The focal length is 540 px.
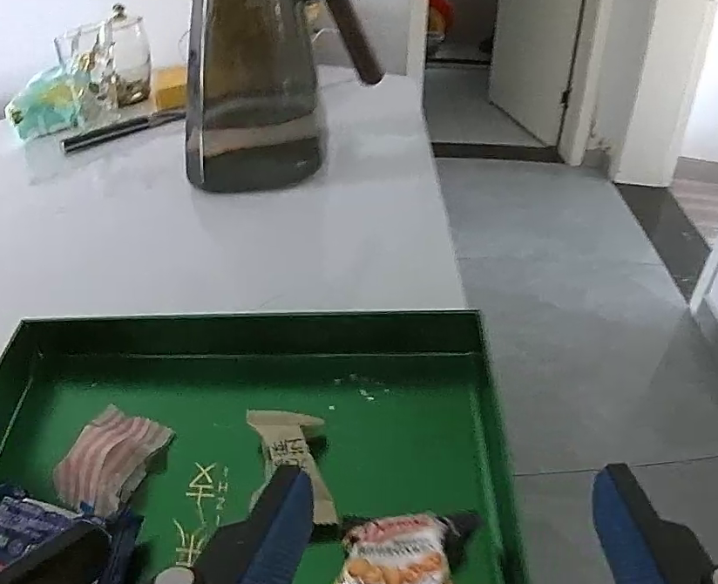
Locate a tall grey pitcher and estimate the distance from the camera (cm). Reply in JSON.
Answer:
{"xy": [252, 56], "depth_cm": 41.4}

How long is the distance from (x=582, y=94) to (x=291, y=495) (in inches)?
91.88

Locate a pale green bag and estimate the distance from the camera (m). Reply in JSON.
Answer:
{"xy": [47, 104], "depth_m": 0.624}

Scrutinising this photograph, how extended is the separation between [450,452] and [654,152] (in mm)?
2214

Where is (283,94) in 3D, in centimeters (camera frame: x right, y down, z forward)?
(-6.9, -16.9, 43.9)

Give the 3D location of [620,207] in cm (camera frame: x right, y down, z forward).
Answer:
(102.0, -35.4, 192.7)

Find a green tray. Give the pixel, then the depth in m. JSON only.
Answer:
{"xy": [252, 330], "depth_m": 0.302}

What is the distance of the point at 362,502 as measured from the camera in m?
0.240

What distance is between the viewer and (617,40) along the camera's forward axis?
1.827m

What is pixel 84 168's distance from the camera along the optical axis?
1.810ft

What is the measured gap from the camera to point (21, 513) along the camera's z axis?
0.654ft

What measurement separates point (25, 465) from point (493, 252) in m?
1.590

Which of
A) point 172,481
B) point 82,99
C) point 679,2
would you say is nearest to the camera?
point 172,481

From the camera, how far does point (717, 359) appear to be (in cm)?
127.5

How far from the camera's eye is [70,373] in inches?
12.20

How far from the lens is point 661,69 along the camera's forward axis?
5.706 ft

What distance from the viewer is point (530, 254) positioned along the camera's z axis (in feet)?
5.525

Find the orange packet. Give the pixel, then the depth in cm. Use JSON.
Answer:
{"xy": [400, 579], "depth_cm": 17.7}

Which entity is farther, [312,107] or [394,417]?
[312,107]

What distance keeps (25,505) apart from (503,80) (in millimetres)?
2867

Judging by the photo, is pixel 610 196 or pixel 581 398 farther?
pixel 610 196
